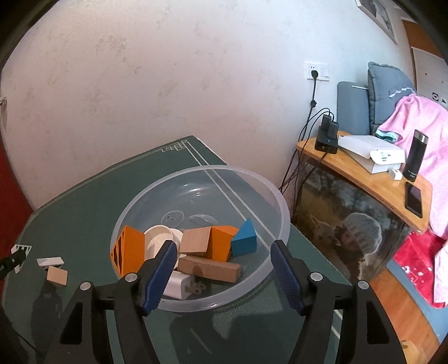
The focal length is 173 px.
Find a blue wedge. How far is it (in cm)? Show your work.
Position in the image: (244, 240)
Opposite edges: (231, 240), (255, 234)
Size in the image = sqrt((255 - 231)^2 + (240 - 234)^2) = 25 px
Real size ≈ 2.4 cm
Distance = focal length * real size / size in the image = 173 * 2.4 / 25 = 16.6 cm
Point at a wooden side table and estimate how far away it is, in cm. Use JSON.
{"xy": [364, 173], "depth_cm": 42.7}
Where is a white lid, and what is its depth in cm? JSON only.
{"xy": [158, 238], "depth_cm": 19.5}
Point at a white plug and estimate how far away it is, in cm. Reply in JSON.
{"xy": [179, 283], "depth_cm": 13.5}
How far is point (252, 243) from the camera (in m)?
0.176
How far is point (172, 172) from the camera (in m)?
0.368
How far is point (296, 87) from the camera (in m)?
0.572
